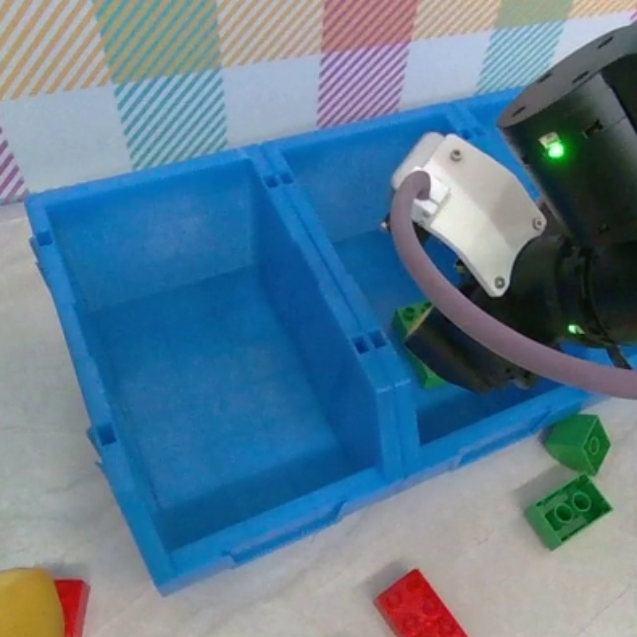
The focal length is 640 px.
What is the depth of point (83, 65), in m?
0.47
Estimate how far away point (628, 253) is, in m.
0.25
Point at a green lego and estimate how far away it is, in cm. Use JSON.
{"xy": [566, 512], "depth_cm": 42.7}
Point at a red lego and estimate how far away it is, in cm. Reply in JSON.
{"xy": [423, 624], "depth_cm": 37.7}
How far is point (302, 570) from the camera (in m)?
0.40
